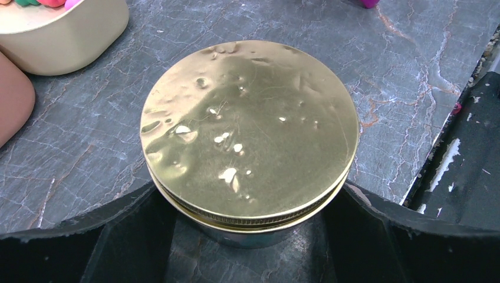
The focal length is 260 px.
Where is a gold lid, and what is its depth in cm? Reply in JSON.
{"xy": [250, 130], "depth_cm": 9.0}
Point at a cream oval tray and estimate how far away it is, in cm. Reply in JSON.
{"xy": [54, 39], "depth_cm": 16.4}
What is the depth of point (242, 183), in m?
0.08
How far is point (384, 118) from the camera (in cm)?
17.4
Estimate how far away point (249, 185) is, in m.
0.08
